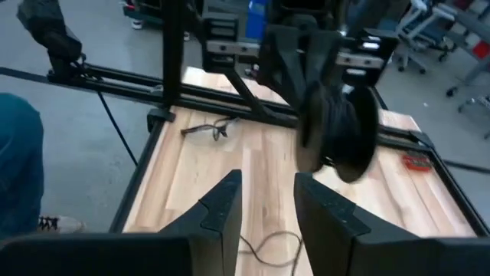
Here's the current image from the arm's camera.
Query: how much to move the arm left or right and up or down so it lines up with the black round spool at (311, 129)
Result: 3 cm to the right; 0 cm up
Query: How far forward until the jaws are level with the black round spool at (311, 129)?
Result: 6 cm
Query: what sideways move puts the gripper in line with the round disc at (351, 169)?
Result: 5 cm to the right
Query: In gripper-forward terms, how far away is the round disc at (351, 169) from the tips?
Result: 4 cm
